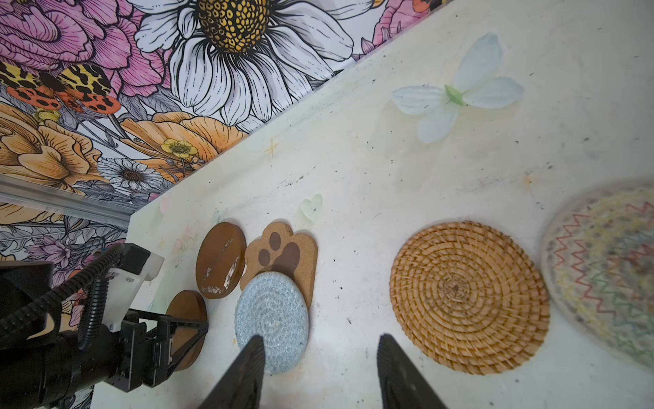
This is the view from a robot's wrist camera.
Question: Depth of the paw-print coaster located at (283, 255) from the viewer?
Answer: 29.0 centimetres

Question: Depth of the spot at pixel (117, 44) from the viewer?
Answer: 29.0 centimetres

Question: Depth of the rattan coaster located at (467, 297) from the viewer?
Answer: 18.0 centimetres

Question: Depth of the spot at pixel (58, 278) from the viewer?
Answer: 53.5 centimetres

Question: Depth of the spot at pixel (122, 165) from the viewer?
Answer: 49.7 centimetres

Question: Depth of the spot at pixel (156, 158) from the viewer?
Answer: 48.9 centimetres

